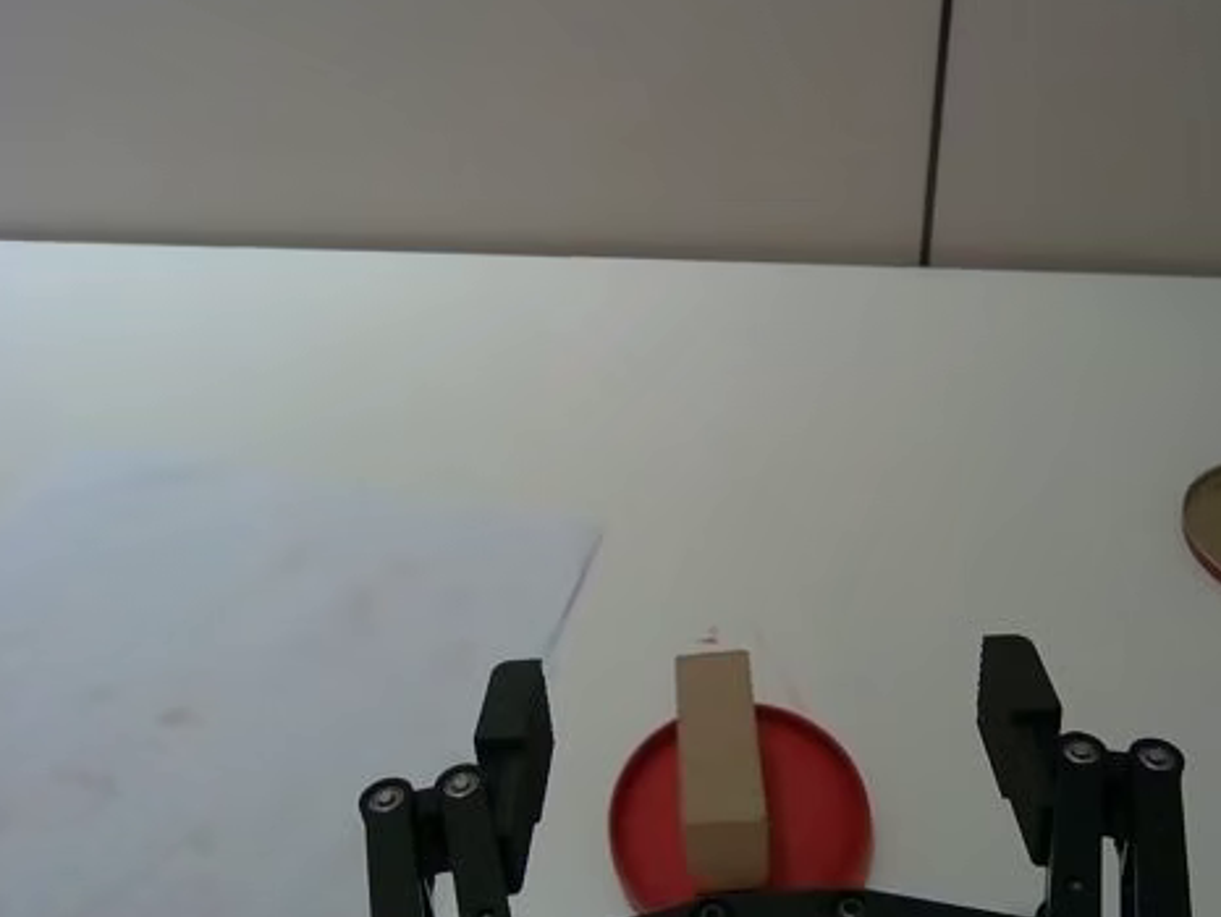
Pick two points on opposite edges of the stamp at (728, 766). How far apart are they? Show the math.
True size ≈ 1.9 cm
Endpoints: (677, 772), (760, 763)
Size in the image = √((760 − 677)² + (772 − 763)²) = 83 px
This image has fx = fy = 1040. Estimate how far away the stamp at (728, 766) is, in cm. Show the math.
Depth = focal length × true size / size in the image = 1040 × 1.9 / 83 = 23.8 cm
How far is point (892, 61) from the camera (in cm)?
40.9
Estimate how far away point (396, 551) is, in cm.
33.7
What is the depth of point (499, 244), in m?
0.485
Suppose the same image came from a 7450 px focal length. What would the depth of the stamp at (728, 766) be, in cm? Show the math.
Depth = focal length × true size / size in the image = 7450 × 1.9 / 83 = 170.5 cm
